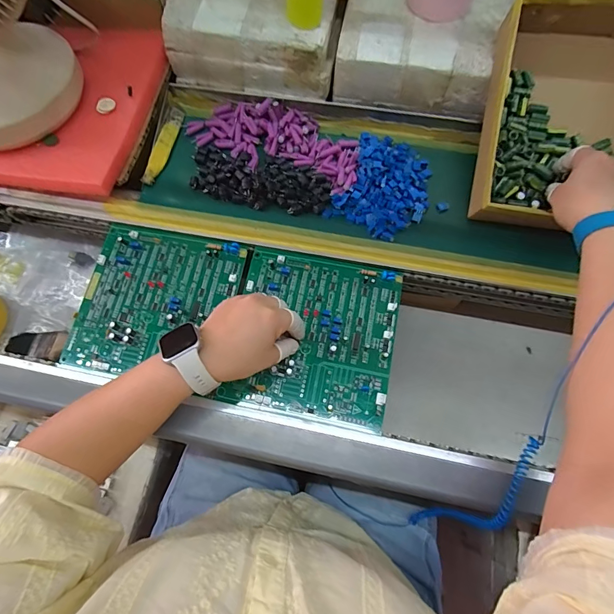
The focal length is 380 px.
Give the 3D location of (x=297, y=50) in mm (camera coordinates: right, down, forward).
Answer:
(-14, -321, 498)

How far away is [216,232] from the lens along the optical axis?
460 millimetres

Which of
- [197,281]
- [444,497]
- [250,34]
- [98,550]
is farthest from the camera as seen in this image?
[250,34]

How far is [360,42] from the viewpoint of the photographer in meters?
0.499

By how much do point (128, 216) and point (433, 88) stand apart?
0.419 metres

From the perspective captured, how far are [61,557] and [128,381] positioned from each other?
134 millimetres

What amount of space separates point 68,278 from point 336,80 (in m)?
0.459

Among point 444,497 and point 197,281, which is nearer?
point 444,497

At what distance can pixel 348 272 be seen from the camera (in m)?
0.452

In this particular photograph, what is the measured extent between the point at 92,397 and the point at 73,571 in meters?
0.131

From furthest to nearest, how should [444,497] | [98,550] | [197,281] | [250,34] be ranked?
[250,34] > [197,281] > [444,497] > [98,550]

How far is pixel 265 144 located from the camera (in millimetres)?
504

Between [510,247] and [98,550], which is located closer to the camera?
[98,550]

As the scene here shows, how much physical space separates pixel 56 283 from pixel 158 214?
0.201 m

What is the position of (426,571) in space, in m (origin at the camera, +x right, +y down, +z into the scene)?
(0.149, 0.333, 0.468)

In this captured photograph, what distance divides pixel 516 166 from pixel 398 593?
43.6 cm

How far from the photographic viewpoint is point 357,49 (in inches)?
19.56

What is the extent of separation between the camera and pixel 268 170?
1.588 feet

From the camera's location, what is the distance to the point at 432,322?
1.839ft

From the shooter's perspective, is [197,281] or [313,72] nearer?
[197,281]

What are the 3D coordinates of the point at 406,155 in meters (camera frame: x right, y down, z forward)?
(0.121, -0.187, 0.497)

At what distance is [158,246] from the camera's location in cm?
45.8

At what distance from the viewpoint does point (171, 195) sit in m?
0.470
